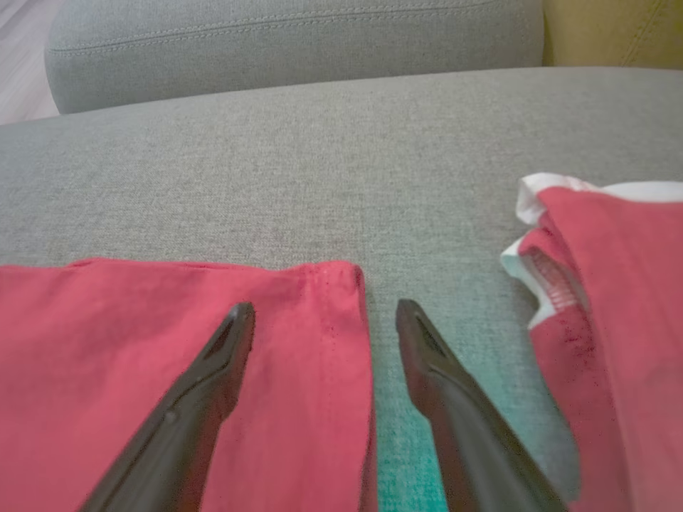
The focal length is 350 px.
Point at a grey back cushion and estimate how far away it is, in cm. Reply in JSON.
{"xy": [137, 50], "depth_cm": 34.6}
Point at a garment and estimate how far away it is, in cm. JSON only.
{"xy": [640, 260], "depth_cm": 8.2}
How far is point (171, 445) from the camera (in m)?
0.064
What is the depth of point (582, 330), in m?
0.090
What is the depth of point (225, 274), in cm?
12.2
